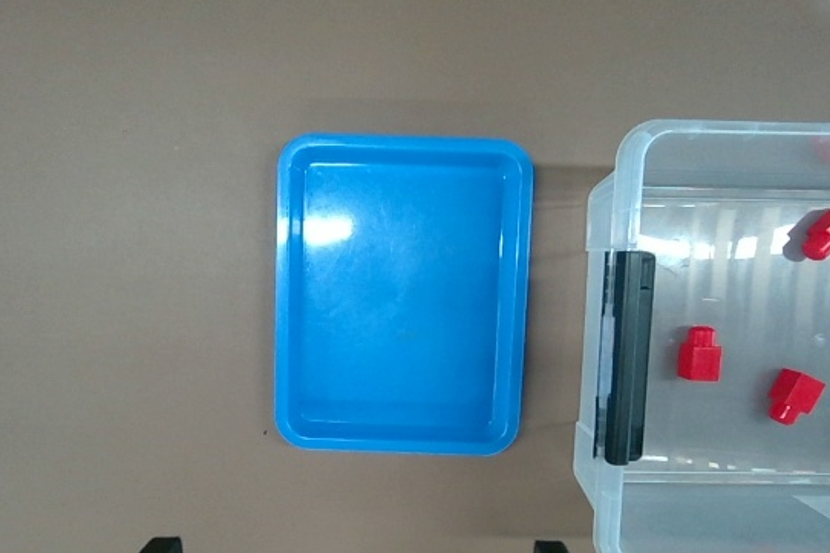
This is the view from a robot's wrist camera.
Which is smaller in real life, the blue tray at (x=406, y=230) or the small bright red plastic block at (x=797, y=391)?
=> The small bright red plastic block.
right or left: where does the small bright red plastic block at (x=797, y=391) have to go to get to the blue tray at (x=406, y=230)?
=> Left.
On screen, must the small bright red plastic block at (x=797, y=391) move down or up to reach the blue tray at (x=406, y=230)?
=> Up.
